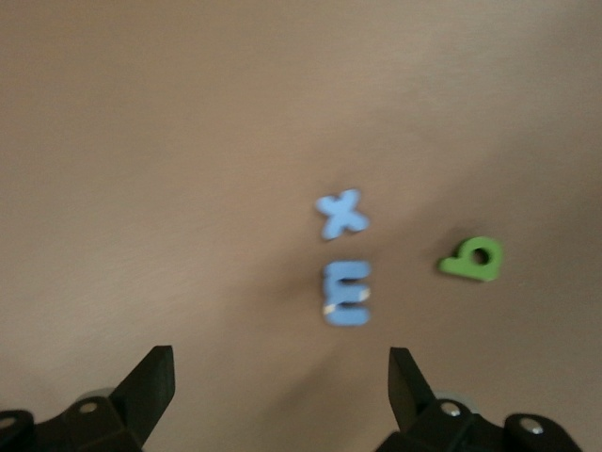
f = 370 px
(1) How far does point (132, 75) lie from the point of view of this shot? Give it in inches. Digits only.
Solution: 8.3
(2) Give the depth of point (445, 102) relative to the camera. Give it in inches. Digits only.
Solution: 8.2
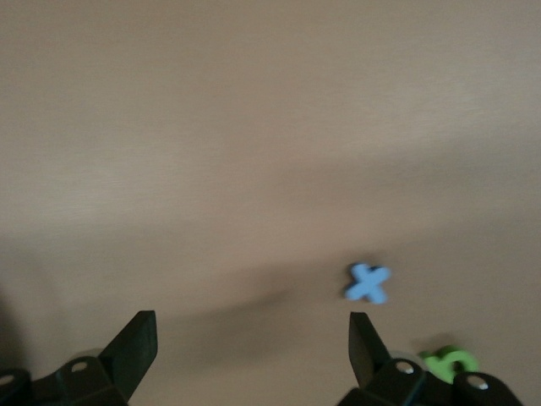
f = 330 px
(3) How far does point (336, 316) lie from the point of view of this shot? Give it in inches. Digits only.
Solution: 8.7
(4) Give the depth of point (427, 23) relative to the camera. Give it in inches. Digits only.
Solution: 8.1
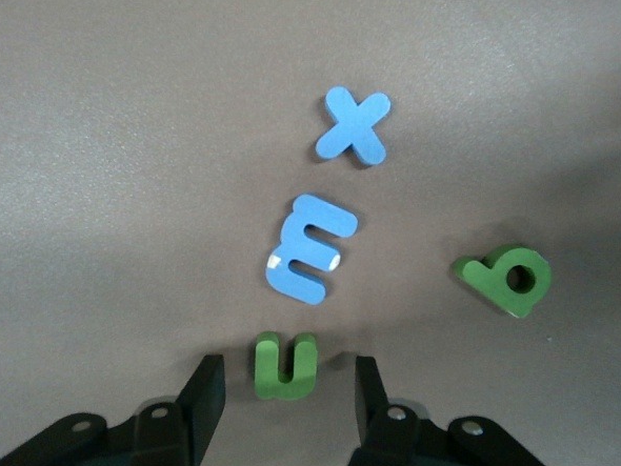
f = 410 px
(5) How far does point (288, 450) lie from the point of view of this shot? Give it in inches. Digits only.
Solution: 6.5
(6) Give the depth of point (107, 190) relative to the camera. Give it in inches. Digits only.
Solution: 5.7
